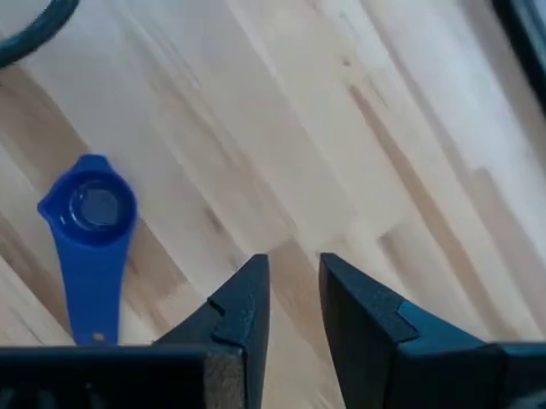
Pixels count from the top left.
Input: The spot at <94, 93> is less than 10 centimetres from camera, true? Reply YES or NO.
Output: NO.
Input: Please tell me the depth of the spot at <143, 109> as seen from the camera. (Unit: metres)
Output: About 0.251 metres.
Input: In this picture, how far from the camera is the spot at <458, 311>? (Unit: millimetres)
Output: About 322 millimetres.
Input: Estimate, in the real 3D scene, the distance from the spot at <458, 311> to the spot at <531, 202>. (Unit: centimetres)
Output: About 11.5 centimetres.
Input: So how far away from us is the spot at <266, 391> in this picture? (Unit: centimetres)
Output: About 28.9 centimetres.
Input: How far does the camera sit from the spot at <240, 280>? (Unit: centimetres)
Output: About 8.5 centimetres.
